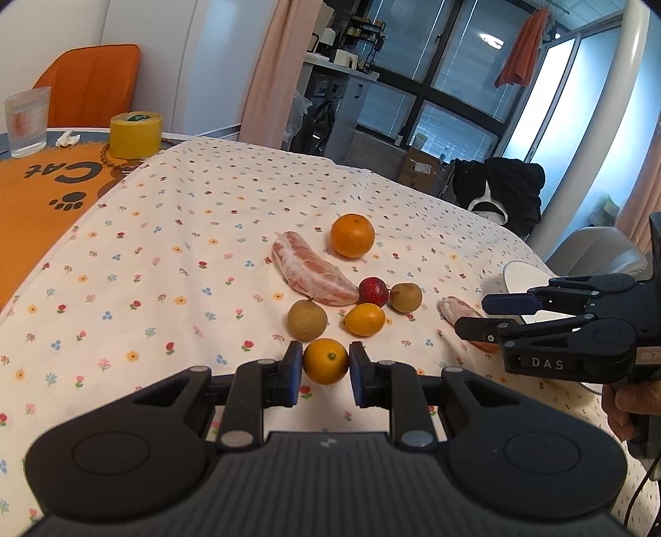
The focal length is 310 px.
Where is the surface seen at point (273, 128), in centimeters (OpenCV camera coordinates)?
(-22.5, -60.5, 114.7)

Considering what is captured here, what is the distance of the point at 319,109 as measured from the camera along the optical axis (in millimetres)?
1609

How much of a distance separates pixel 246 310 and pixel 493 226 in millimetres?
526

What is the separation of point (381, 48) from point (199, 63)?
2.29 meters

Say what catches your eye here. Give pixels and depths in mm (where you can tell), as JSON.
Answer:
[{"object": "brown longan", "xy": [307, 320], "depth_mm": 193}, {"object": "grey chair", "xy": [595, 252]}, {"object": "red fruit", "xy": [373, 291], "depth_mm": 237}, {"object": "long pomelo segment", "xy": [314, 269], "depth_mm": 233}, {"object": "orange cat mat", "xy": [37, 194]}, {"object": "yellow tape roll", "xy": [135, 135], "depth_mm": 314}]

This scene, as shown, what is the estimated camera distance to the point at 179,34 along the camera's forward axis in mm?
598

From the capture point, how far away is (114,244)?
205 mm

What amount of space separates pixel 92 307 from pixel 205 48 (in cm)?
85.6

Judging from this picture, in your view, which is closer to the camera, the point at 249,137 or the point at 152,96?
the point at 152,96

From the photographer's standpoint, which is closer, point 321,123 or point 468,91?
point 321,123

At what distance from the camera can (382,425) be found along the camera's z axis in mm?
169

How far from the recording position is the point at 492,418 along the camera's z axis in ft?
0.20

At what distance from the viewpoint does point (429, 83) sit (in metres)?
2.24

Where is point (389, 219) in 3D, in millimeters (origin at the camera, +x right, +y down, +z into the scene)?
(80, -74, 393)

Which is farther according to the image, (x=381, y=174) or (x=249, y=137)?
(x=381, y=174)

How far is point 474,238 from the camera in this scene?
1.488 feet

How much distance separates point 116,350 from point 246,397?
0.407ft

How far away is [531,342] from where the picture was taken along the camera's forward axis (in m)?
0.15
